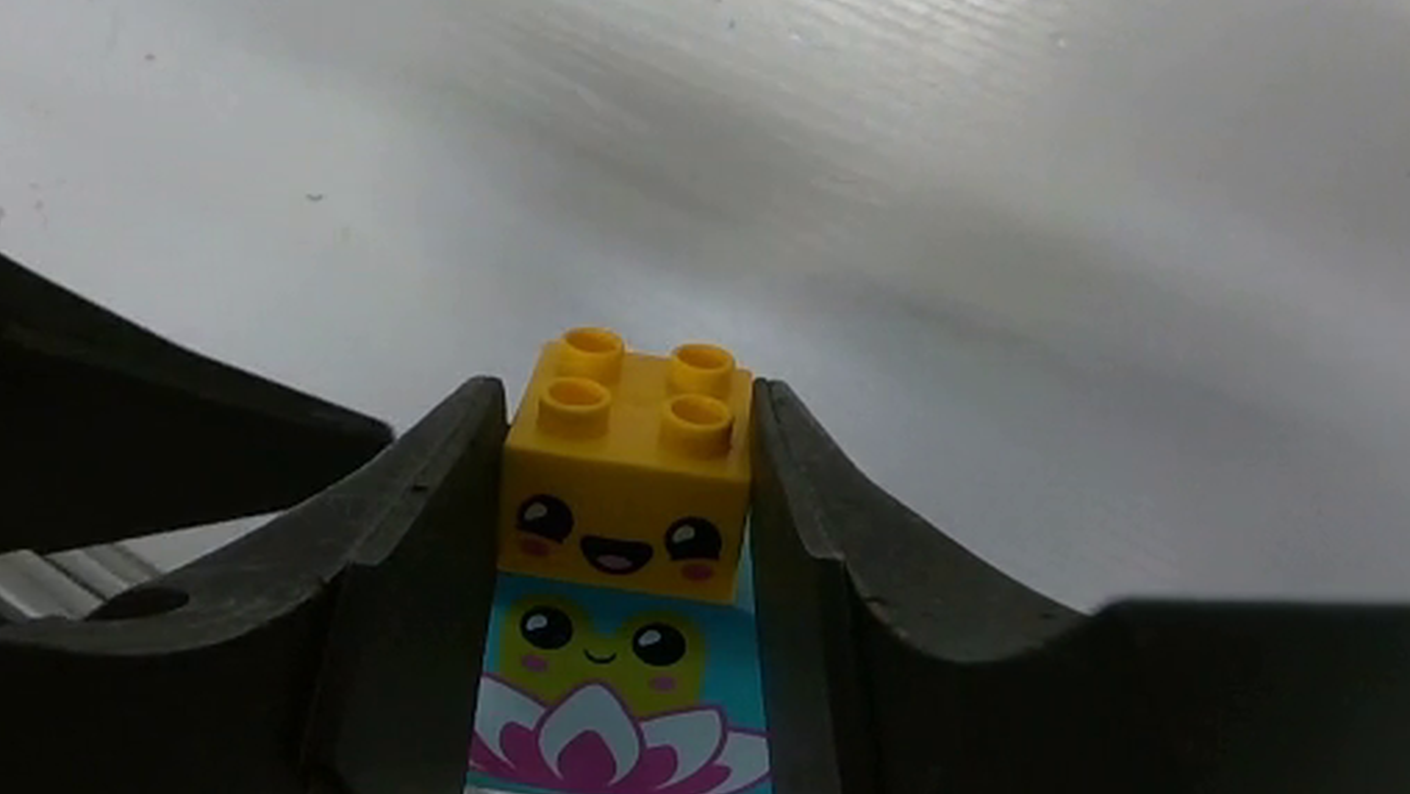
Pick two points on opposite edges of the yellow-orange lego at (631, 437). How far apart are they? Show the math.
Physical span ≈ 3.2 cm
Edge pixels: (610, 584), (643, 356)
Apparent span = √((643 − 610)² + (584 − 356)²) = 230 px
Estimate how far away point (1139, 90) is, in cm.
22.8
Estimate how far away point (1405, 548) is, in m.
0.23
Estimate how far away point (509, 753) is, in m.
0.15
